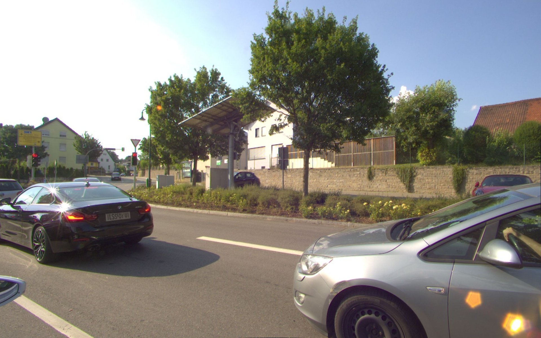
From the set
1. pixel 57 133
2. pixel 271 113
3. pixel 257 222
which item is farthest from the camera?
pixel 57 133

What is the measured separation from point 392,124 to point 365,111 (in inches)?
599

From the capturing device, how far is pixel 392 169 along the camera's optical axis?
22.0 metres

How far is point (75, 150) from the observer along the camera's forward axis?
201 ft

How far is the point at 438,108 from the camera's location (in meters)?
20.9

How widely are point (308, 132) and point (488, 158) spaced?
15.5 m

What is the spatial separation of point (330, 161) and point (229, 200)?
1981 cm

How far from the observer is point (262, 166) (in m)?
41.7

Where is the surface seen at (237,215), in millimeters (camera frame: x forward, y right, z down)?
(10417, -1275, 1508)

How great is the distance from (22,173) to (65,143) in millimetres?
16833

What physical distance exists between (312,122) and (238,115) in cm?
602

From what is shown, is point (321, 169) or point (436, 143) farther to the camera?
point (321, 169)

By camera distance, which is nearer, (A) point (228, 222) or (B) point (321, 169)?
(A) point (228, 222)

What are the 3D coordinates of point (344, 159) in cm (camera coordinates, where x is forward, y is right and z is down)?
(2791, 747, -148)

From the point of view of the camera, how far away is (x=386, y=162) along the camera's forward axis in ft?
81.1

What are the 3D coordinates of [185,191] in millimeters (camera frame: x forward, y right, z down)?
(16299, -5010, 996)

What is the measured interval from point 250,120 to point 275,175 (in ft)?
69.7

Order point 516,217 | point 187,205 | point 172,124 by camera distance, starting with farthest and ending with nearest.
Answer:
point 172,124 → point 187,205 → point 516,217

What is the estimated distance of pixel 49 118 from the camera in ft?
206

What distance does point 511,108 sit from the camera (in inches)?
1357

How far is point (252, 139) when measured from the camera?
43.7 m

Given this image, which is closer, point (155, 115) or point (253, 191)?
point (253, 191)

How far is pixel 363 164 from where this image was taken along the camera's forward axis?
1041 inches
